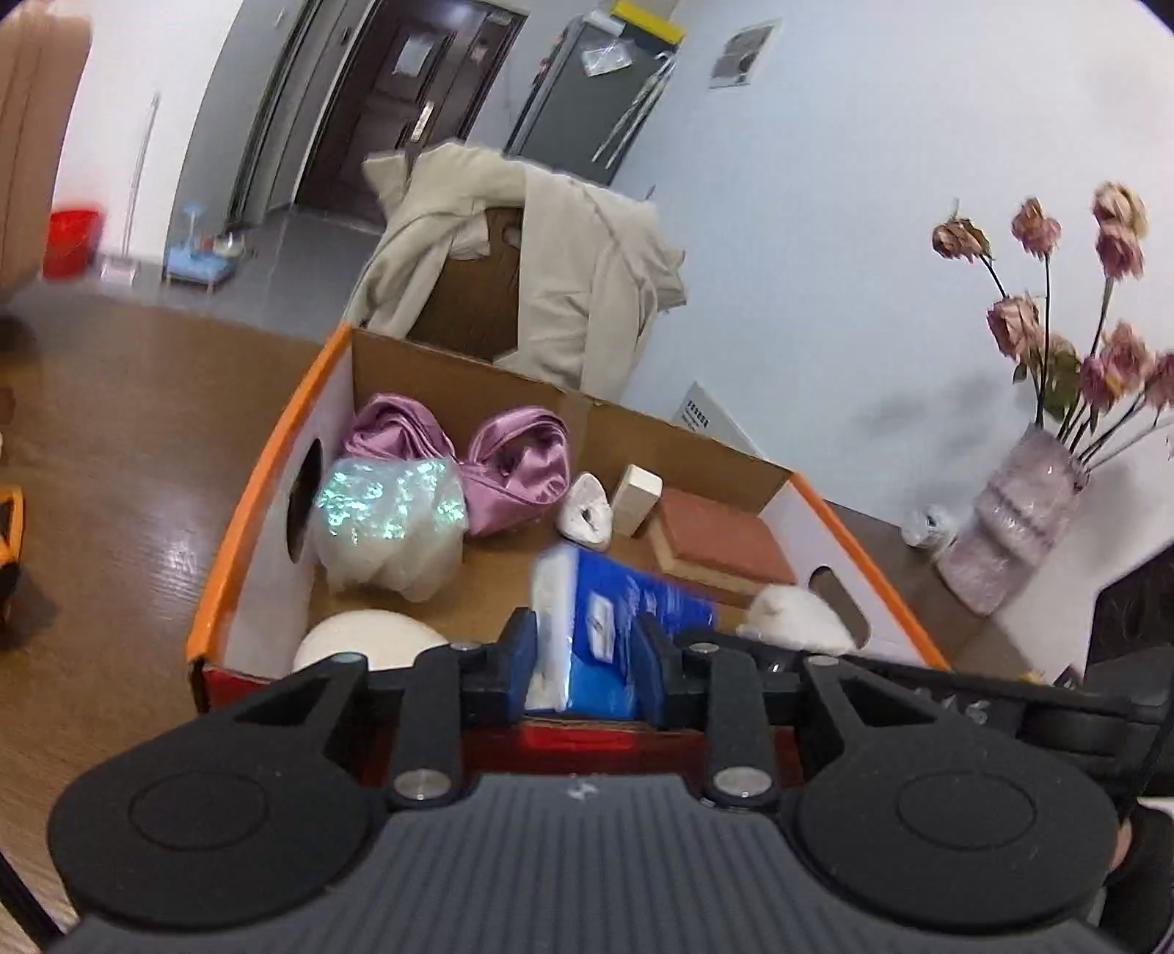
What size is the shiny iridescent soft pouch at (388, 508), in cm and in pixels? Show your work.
Real size ~ 5.0 cm
Opposite edges: (387, 589), (389, 460)
Size in pixels = sqrt((389 - 387)**2 + (589 - 460)**2) = 129 px
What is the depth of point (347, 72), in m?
2.91
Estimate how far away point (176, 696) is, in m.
0.14
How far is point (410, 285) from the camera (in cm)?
78.5
